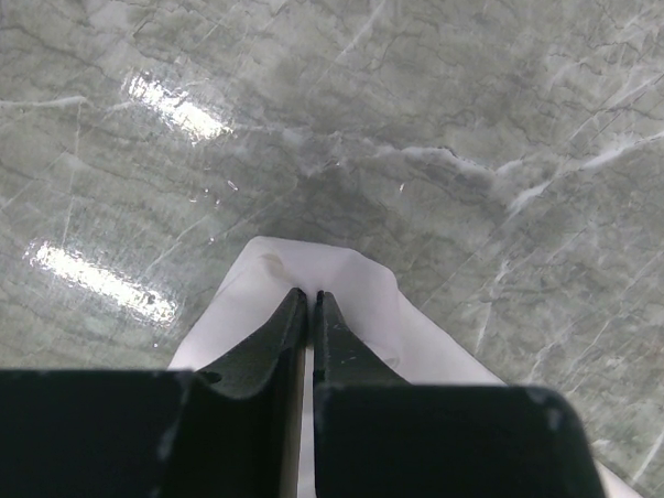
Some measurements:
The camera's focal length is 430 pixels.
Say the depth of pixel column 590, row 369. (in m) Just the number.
0.206

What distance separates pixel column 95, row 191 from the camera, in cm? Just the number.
15.1

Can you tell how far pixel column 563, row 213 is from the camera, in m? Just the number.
0.186

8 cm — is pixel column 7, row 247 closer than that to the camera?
No

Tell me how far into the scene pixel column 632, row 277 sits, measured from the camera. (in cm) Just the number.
20.0

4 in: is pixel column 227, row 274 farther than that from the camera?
Yes

